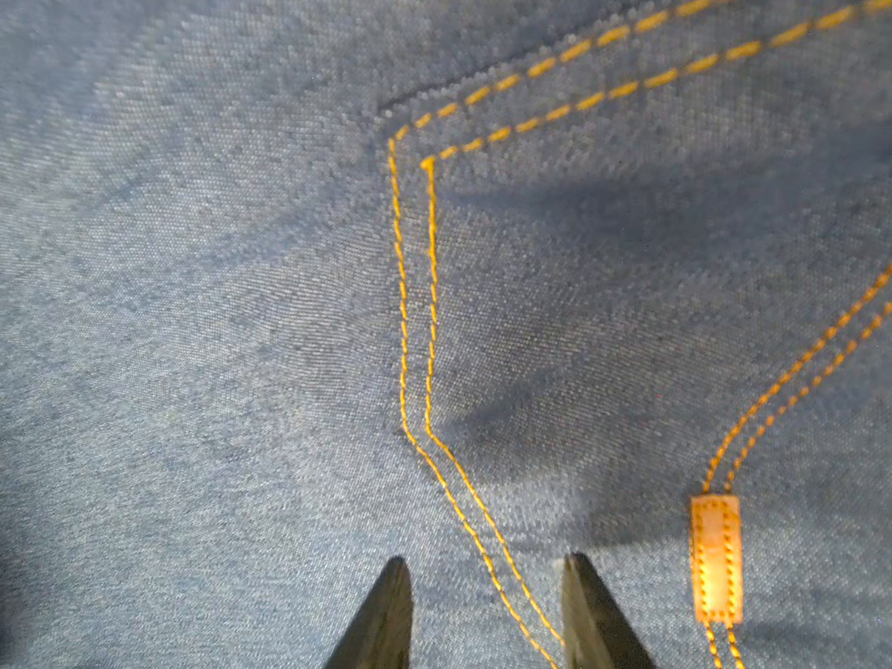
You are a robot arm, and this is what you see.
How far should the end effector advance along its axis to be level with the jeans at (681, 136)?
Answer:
0.3 in
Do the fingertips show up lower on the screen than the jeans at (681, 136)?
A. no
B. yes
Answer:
B
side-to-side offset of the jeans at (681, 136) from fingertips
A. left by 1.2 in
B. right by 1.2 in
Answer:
B
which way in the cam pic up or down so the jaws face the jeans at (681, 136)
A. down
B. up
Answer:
B
